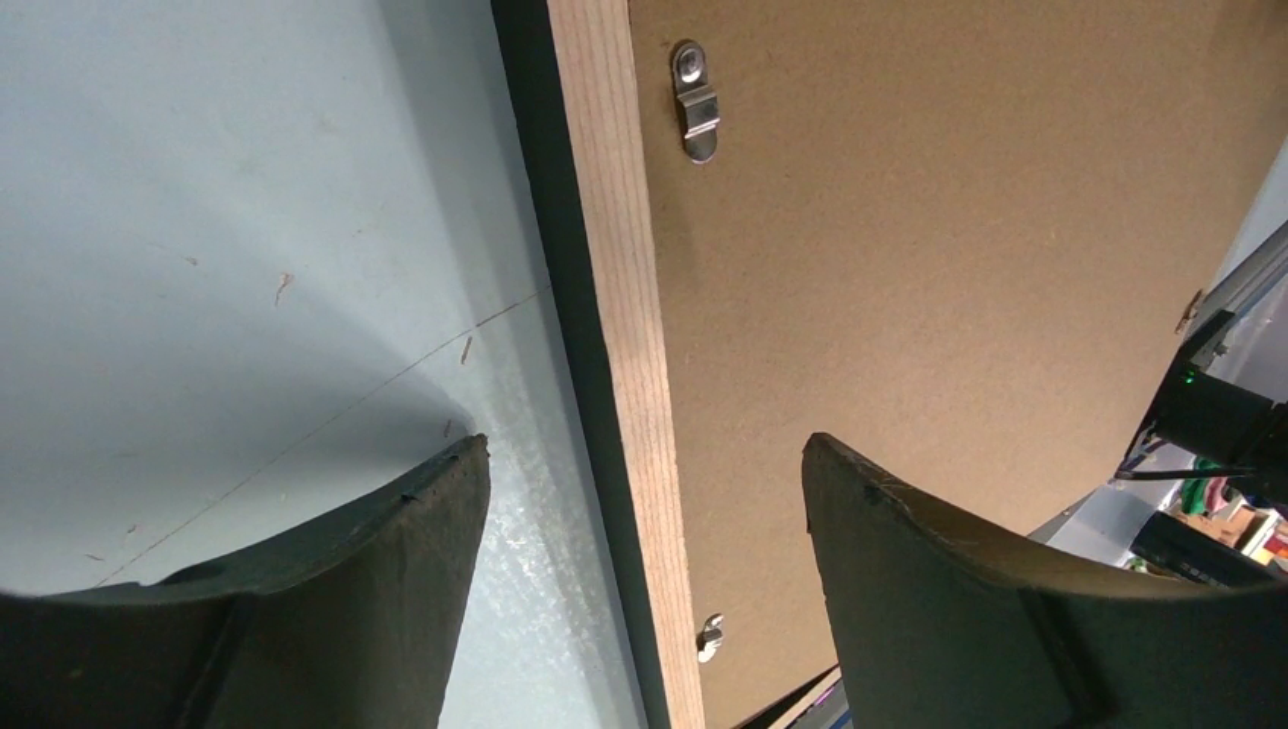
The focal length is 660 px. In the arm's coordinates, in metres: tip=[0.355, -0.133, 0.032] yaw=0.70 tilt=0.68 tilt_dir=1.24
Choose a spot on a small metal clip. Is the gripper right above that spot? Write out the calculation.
Small metal clip: pixel (694, 94)
Spot straight below the gripper: (614, 424)
Offset right in the picture ~ 0.023 m
Offset up in the picture ~ 0.072 m
Picture right, in the arm's axes = (cos(yaw), sin(yaw)) = (cos(0.70), sin(0.70)) = (0.765, 0.644)
Picture up, in the arm's axes = (-sin(yaw), cos(yaw)) = (-0.644, 0.765)
Move = offset right * picture right + offset up * picture up = 0.023 * (0.765, 0.644) + 0.072 * (-0.644, 0.765) = (-0.029, 0.070) m
Goal = tip + move = (0.355, -0.133) + (-0.029, 0.070) = (0.326, -0.063) m
Length of the move = sqrt((-0.029)**2 + 0.070**2) = 0.076 m
Lined up (within 0.02 m)? 0.076 >= 0.02, so no
